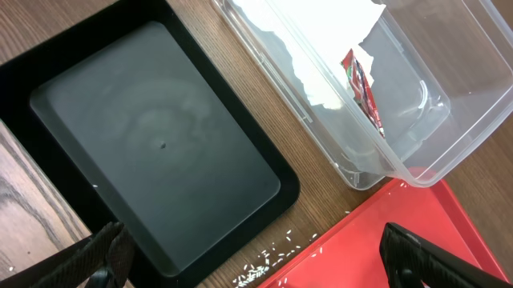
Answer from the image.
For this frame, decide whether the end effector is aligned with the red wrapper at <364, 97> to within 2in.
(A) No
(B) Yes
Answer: A
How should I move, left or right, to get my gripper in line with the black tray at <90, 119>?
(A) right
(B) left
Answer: B
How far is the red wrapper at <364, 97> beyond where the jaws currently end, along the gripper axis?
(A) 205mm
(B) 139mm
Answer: A
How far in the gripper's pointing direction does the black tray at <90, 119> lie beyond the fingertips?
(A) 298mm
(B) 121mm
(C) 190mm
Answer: C
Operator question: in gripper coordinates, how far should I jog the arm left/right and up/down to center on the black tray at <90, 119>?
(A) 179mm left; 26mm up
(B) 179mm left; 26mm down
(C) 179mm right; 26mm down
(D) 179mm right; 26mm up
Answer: B
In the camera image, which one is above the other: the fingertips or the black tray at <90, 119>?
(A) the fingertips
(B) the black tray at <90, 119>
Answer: B
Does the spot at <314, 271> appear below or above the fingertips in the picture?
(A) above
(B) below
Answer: B
